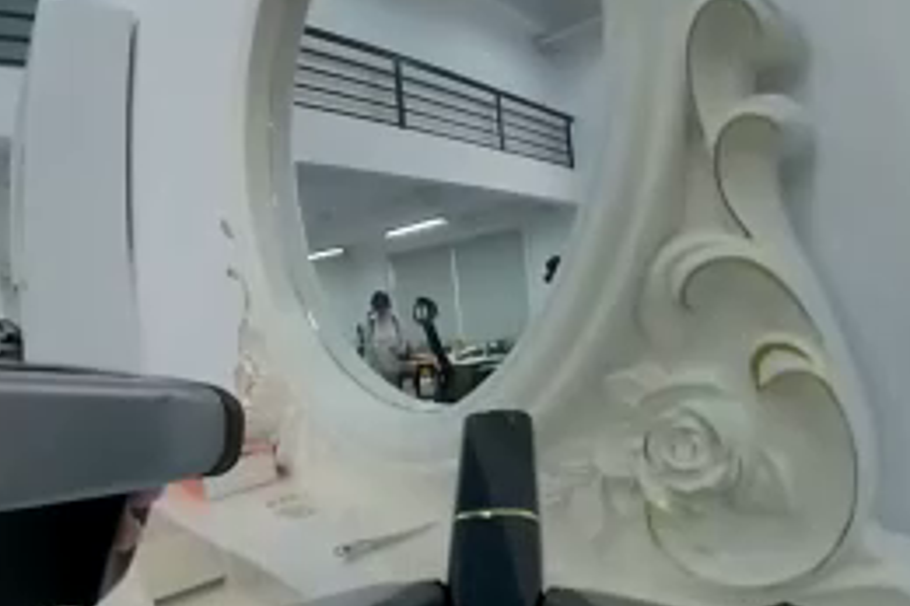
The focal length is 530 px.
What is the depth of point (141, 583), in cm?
41.5
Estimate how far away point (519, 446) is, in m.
0.131
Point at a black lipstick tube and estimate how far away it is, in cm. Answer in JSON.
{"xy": [495, 537], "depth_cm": 11.3}
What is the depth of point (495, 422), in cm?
13.6
